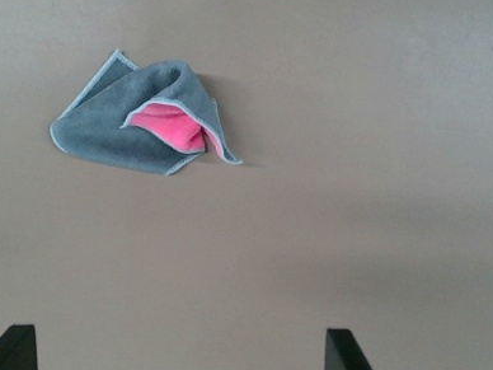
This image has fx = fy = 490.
To point my fingers straight at the towel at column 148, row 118, up or down in my image?
up
Give the lateral move that would center the gripper on the towel. Roughly is fine. Write numbers in words.
left: six centimetres
Estimate how far from the lens the towel is. Roughly is fine. Write numbers in words.
fifty-two centimetres
